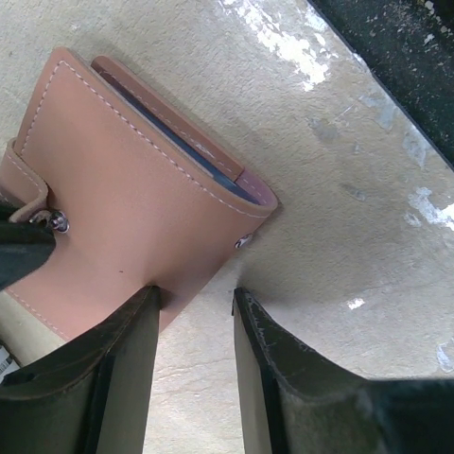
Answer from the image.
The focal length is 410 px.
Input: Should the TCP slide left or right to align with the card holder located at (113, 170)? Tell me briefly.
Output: Going by the photo, left.
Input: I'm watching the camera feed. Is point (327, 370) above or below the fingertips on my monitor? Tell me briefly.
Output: Point (327, 370) appears below the fingertips in the image.
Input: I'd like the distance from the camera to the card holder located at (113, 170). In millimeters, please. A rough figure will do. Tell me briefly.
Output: Around 124 mm.
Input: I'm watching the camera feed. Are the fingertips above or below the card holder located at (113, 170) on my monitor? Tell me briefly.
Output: In the image, the fingertips are below the card holder located at (113, 170).
